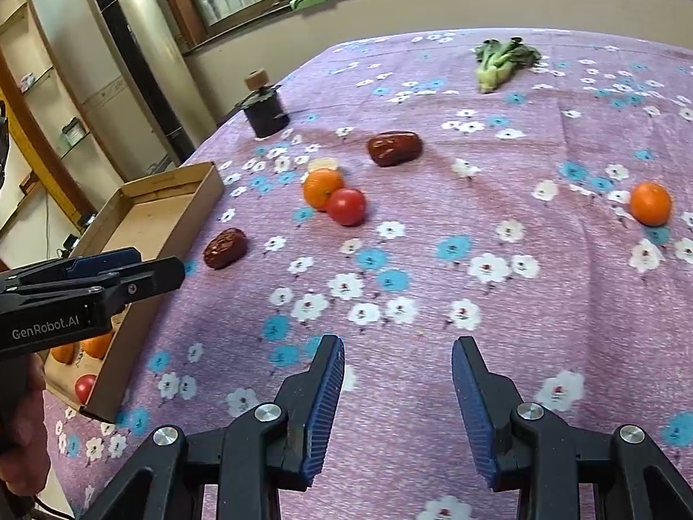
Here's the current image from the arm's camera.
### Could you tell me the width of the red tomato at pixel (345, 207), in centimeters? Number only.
3.3

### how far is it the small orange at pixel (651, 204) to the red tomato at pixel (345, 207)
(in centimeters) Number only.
22.7

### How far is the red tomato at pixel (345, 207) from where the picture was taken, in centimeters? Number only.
26.9

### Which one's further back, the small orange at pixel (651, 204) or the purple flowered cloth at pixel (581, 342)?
small orange

